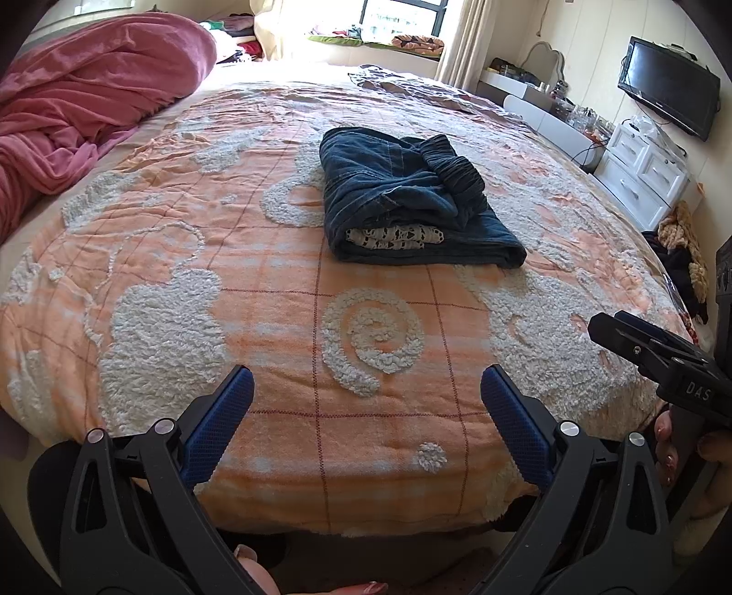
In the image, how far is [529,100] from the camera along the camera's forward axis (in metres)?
1.558

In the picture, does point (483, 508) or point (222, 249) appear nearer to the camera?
point (483, 508)

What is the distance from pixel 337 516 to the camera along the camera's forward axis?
118 mm

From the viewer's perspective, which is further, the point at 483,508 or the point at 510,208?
the point at 510,208

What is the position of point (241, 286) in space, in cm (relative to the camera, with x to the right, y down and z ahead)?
(-8.1, -0.4, 17.3)

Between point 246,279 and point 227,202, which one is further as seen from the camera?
point 227,202

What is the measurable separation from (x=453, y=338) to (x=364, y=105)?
624mm

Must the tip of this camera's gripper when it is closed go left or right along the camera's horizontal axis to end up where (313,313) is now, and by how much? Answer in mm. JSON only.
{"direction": "left", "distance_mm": 31}

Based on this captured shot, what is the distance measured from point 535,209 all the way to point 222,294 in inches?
16.20

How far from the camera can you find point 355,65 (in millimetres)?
2109

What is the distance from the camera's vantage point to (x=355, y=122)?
465 millimetres

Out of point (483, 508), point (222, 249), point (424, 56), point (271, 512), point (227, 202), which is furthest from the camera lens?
point (424, 56)

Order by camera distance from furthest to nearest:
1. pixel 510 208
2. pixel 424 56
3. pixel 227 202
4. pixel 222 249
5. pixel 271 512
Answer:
1. pixel 424 56
2. pixel 510 208
3. pixel 227 202
4. pixel 222 249
5. pixel 271 512

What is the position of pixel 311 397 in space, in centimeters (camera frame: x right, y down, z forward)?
(-2.8, 5.4, 13.8)

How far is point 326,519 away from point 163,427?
0.109 metres

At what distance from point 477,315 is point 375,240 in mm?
92

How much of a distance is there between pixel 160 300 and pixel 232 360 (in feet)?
0.236

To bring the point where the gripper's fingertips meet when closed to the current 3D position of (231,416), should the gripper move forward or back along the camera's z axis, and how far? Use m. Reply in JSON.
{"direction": "back", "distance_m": 0.045}

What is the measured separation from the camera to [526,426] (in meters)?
0.070

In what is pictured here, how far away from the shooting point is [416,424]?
138 millimetres

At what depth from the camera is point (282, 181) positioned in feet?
0.913

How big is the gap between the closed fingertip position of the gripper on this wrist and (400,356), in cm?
3.5

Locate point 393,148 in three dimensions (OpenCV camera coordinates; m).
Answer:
(0.028, -0.145, 0.259)

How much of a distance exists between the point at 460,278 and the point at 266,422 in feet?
0.564

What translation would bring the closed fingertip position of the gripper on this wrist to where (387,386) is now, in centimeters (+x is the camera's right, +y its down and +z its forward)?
(1.2, 1.6, 1.7)

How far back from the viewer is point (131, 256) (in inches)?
6.70

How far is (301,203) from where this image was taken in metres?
0.254
